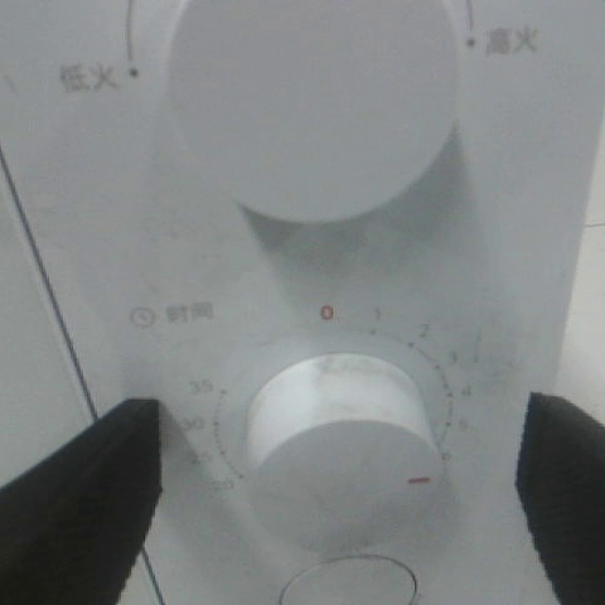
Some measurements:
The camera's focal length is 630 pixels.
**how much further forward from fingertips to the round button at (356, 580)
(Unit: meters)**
Approx. 0.022 meters.

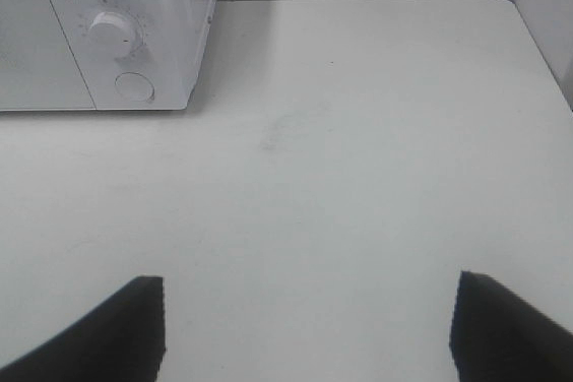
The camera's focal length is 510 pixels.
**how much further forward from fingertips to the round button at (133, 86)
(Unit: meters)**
Approx. 0.402 meters.

